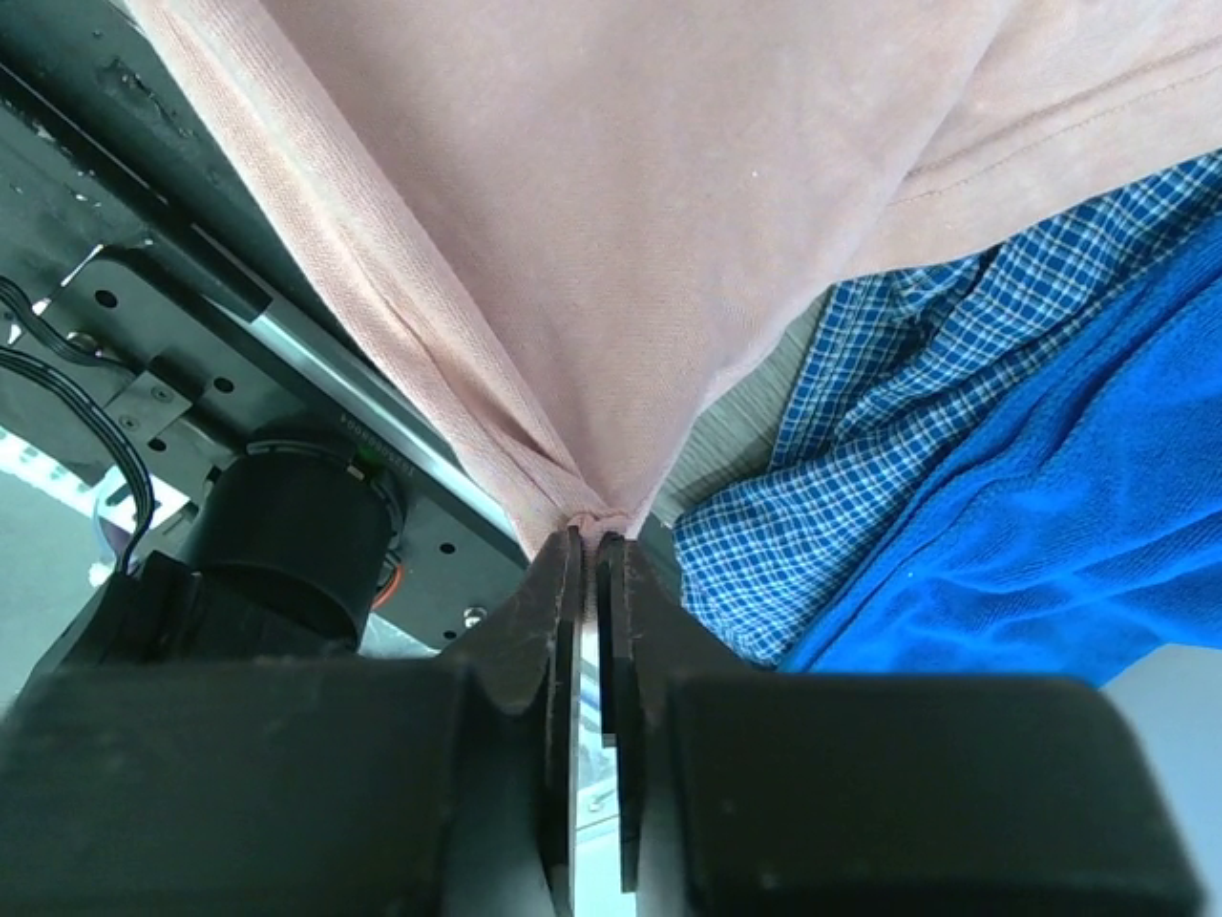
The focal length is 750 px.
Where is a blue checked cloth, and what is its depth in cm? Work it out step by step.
Location: (919, 348)
Edges: (853, 281), (988, 414)
Size in pixels = √((988 − 853)² + (414 − 281)²) = 190 px
Real size ≈ 5.7 cm
Distance = focal length × real size / size in pixels = 750 × 5.7 / 190 = 22.5 cm
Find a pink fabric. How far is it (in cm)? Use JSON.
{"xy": [566, 209], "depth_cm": 18.5}
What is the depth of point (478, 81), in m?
0.176
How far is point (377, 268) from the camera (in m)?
0.148
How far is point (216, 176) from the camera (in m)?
0.215
